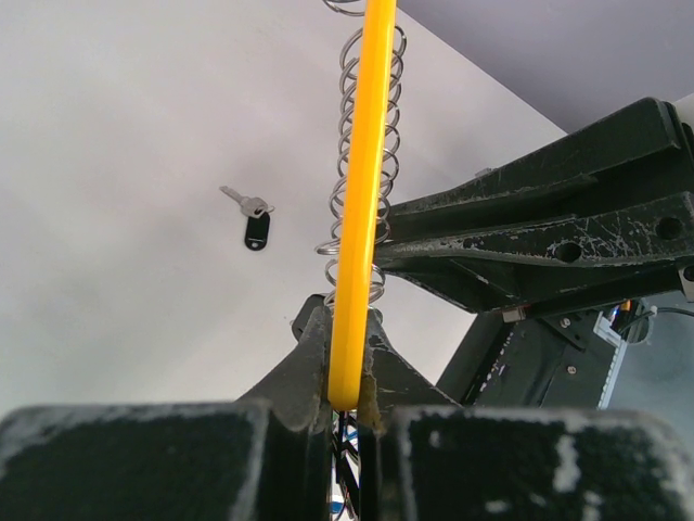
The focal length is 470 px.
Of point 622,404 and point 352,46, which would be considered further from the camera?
point 352,46

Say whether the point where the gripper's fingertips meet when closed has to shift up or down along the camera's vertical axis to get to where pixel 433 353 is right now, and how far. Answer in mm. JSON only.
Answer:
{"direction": "down", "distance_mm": 75}

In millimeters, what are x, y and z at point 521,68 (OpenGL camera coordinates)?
(280, 307, -746)

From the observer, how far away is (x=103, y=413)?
1.34 inches

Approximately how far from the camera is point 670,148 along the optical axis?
0.531 ft

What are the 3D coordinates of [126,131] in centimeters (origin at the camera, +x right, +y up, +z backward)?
(-23.0, 13.4, -48.9)

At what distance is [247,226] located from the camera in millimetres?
473

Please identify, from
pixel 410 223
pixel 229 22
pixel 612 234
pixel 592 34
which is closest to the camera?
pixel 612 234

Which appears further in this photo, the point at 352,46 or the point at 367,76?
the point at 352,46

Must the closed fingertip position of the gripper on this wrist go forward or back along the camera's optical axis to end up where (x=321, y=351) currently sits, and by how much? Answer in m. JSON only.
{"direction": "back", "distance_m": 0.045}

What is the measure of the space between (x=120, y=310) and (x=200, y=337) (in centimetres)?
7.0

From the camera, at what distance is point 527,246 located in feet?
0.57

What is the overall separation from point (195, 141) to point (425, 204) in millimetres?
388

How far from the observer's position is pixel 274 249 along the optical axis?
47.4 centimetres

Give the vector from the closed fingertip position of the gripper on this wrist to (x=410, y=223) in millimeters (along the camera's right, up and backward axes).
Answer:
(26, 34, -44)

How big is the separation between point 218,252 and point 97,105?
0.694ft

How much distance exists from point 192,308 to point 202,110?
0.793ft

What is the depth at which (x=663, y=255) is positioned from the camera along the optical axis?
157 millimetres

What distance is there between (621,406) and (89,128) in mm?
639

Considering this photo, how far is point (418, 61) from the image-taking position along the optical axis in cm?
69.7

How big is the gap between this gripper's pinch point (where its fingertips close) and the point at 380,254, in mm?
45

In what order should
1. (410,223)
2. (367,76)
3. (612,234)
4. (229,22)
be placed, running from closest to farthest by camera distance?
(367,76)
(612,234)
(410,223)
(229,22)

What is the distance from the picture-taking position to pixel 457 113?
26.12 inches

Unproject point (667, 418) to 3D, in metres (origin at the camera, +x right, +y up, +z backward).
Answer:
(0.362, -0.178, -0.516)

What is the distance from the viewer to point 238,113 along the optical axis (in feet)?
1.79

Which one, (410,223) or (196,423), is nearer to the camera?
(196,423)

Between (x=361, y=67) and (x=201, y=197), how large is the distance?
1.359 feet
